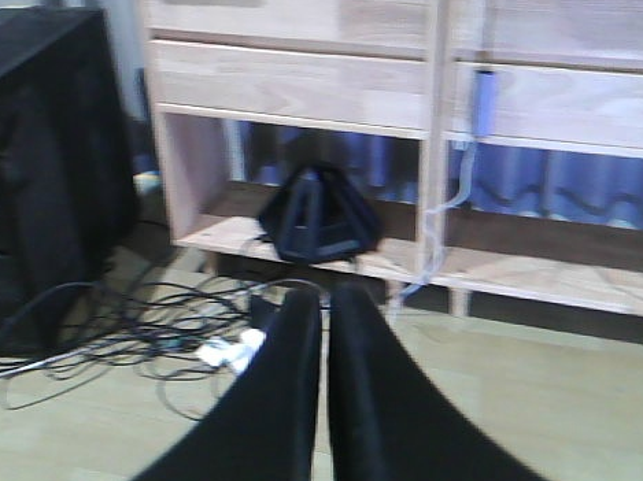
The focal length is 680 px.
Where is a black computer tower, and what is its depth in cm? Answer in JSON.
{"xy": [19, 196], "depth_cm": 129.4}
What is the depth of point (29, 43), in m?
1.356
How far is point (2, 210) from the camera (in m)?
1.241
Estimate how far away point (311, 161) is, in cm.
153.6
